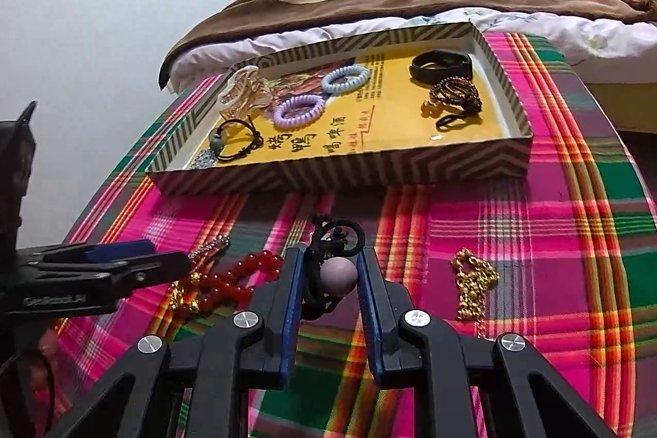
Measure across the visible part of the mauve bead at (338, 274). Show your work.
Actual size ≈ 1.5 cm
Edges: (338, 256), (338, 298)
Size in the image = 298 - 256 = 42 px
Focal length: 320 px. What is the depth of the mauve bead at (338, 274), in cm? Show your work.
Distance = focal length × actual size / size in the image = 320 × 1.5 / 42 = 11.4 cm
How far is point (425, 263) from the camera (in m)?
0.168
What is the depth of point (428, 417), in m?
0.044
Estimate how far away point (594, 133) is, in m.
0.188
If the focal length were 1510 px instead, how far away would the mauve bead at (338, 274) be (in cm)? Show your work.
Distance = focal length × actual size / size in the image = 1510 × 1.5 / 42 = 53.9 cm
